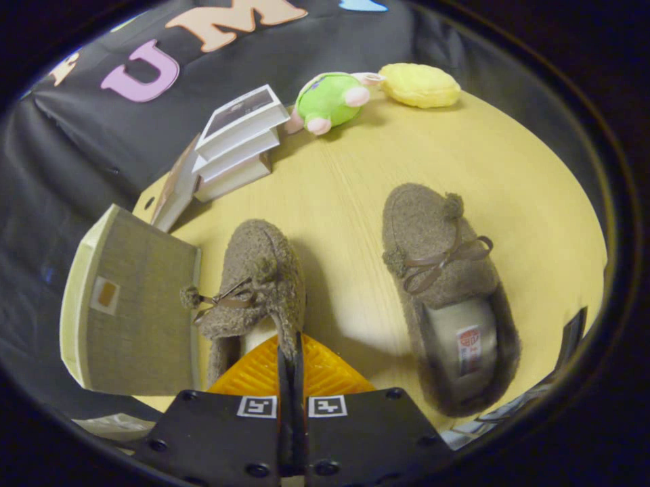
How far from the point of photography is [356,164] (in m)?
0.311

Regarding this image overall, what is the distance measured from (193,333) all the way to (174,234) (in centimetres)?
24.9

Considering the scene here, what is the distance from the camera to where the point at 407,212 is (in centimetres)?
18.1

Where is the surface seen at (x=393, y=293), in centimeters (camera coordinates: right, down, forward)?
(6.9, 5.6, 20.7)

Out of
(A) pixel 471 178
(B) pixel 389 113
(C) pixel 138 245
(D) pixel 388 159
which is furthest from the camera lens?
(B) pixel 389 113

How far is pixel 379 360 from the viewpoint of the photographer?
17.9 centimetres

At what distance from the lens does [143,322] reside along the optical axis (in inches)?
6.74

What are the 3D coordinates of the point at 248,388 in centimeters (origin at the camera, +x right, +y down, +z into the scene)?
(-3.1, 7.5, 7.5)

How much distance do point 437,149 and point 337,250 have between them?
23.5cm

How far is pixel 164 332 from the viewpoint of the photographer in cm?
19.5

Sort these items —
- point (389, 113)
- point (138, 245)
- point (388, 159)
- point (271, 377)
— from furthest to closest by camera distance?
point (389, 113) → point (388, 159) → point (138, 245) → point (271, 377)

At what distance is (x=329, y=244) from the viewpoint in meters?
0.260

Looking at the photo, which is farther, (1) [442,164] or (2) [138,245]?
(1) [442,164]

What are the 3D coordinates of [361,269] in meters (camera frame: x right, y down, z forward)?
(0.039, 0.031, 0.232)

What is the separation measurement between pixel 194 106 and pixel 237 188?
1.822 ft

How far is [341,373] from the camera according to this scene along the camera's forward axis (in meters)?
0.092

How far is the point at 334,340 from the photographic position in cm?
20.2

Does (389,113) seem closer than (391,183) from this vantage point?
No

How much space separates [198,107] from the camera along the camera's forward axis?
0.546 m

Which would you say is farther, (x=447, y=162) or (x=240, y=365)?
(x=447, y=162)

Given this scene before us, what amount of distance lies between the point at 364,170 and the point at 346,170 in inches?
1.10

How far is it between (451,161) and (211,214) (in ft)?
1.341

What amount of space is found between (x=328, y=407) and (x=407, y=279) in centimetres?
11.4
